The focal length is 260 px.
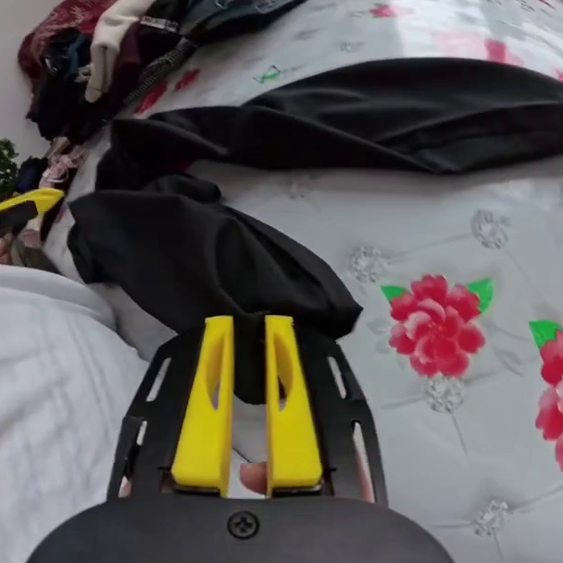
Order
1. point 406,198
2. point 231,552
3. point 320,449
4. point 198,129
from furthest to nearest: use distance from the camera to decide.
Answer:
point 198,129, point 406,198, point 320,449, point 231,552

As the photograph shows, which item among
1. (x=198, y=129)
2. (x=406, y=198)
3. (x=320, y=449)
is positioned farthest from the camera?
(x=198, y=129)

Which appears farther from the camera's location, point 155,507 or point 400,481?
point 400,481

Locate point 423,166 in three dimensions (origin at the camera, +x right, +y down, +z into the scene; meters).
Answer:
(0.137, -0.111, 0.223)

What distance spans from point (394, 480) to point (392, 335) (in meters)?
0.120

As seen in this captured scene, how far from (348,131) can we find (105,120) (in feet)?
3.165

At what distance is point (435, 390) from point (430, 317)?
2.28 inches

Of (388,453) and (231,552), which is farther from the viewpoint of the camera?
(388,453)

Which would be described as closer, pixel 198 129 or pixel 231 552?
pixel 231 552

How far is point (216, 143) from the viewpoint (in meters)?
0.318

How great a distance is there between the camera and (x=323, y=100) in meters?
0.282

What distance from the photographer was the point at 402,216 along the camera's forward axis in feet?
0.757

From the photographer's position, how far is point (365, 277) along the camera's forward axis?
231 mm

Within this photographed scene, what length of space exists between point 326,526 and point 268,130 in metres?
0.320

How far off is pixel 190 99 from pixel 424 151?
19.60 inches

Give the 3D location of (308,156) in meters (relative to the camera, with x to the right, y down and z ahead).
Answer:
(0.033, -0.135, 0.273)

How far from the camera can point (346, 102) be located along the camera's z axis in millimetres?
271

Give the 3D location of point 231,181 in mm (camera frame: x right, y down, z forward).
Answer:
(-63, -134, 336)

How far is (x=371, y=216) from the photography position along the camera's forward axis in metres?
0.244

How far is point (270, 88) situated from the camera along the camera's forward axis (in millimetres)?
366

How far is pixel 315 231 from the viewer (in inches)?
10.39

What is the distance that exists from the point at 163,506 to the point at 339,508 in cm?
3.8

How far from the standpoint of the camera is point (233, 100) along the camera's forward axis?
401mm
